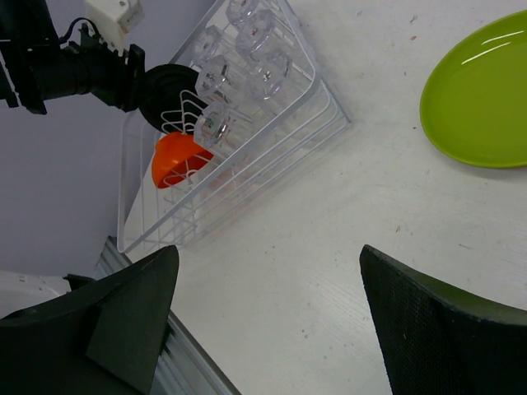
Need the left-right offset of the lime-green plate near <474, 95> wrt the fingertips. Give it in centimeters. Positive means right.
20

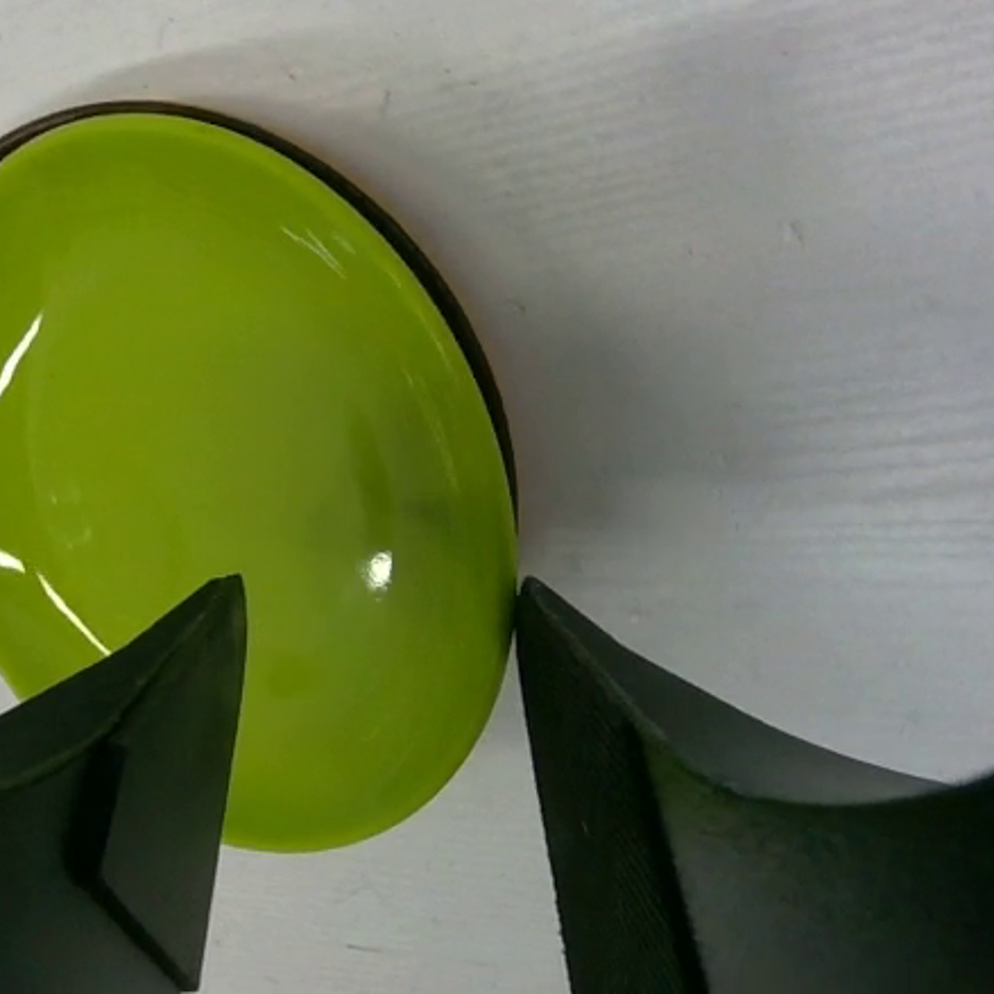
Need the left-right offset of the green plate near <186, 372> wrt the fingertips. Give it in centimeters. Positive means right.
-4

